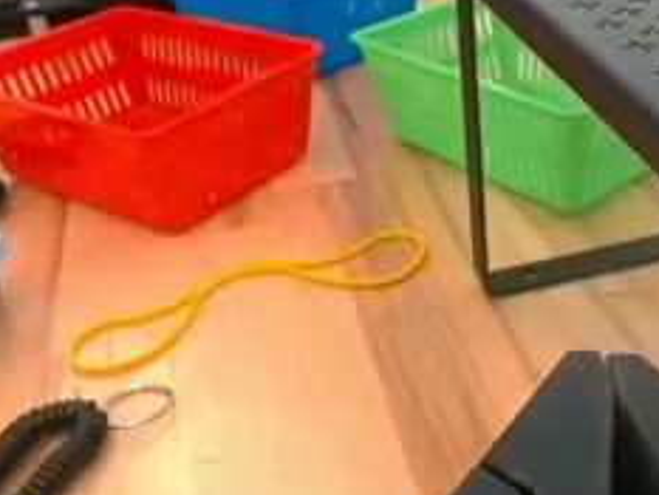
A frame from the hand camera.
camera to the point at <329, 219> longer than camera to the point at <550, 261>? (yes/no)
yes

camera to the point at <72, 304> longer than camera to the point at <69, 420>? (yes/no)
yes

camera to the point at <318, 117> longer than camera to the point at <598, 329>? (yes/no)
yes

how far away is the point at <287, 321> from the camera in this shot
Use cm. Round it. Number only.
36

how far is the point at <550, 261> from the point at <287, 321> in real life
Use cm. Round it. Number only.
11

